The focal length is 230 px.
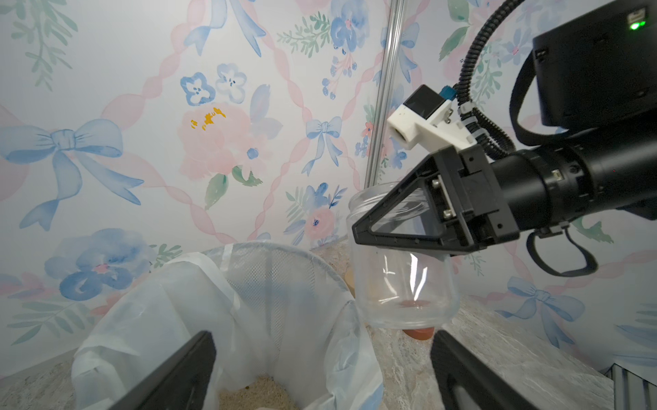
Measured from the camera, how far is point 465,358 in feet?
0.25

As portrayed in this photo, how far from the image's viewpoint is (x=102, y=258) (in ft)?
1.49

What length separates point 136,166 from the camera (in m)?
0.44

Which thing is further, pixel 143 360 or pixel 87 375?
pixel 143 360

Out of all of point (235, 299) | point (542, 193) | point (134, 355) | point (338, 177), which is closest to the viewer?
point (542, 193)

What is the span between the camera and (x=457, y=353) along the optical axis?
7.9 centimetres

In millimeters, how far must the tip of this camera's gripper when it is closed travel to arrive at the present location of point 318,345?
255

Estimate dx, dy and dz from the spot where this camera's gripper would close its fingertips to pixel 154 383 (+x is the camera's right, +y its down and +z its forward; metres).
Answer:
(-0.048, -0.004, -0.031)

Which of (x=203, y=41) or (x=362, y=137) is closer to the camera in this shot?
(x=203, y=41)

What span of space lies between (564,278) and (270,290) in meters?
0.68

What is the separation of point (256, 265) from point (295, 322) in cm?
10.0

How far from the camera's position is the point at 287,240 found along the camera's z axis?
749 mm

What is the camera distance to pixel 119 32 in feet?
1.23

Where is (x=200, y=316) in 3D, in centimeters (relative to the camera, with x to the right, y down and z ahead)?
(-14.9, 12.2, 27.7)

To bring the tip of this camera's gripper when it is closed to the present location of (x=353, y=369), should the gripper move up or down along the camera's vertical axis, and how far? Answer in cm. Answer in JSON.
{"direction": "down", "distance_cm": 7.3}

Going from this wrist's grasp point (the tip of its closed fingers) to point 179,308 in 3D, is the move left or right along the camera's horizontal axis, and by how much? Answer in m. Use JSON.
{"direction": "left", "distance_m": 0.158}

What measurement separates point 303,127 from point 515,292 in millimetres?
720

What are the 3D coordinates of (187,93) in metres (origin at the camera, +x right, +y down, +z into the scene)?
(-0.272, -0.215, 0.458)

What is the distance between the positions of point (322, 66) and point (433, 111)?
0.53 meters

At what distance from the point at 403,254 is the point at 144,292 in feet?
0.81

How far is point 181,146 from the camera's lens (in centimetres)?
48.0

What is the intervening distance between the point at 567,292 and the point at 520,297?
0.09 meters

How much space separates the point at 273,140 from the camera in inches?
23.95

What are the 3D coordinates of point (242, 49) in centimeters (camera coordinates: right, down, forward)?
(-17.5, -32.3, 49.6)

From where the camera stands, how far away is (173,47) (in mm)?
423

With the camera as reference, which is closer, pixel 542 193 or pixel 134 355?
pixel 542 193

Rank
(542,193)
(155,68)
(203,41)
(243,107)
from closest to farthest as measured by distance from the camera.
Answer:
(542,193)
(155,68)
(203,41)
(243,107)
